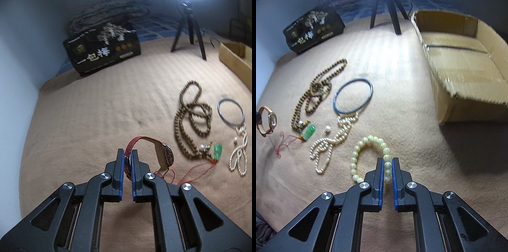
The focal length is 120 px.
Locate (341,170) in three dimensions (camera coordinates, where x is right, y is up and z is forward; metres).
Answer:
(-0.054, -0.058, 0.149)

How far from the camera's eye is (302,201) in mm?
144

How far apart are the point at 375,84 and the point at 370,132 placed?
80mm

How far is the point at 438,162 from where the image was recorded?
126 mm

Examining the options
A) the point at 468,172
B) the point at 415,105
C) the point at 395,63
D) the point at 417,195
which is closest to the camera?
the point at 417,195

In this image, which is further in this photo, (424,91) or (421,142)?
(424,91)

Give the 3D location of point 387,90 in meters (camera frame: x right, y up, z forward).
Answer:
(0.008, 0.053, 0.179)

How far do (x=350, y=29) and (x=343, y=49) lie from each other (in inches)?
5.98

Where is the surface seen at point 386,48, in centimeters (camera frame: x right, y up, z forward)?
(0.8, 16.8, 22.7)

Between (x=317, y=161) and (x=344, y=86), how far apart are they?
134 millimetres

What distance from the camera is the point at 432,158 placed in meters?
0.129

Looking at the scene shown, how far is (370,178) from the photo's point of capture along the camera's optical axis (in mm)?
87

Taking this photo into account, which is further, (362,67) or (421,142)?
(362,67)

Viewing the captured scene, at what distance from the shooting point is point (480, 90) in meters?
0.133

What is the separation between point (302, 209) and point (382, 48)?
344 mm

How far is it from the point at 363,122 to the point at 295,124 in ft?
0.486

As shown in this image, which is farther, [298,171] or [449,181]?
[298,171]

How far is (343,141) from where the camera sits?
0.541ft

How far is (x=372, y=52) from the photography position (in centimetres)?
23.1

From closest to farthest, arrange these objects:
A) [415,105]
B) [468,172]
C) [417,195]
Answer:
[417,195] → [468,172] → [415,105]

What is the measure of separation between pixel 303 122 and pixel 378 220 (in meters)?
0.208

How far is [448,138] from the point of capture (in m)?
0.131

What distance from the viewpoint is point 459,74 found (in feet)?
0.505
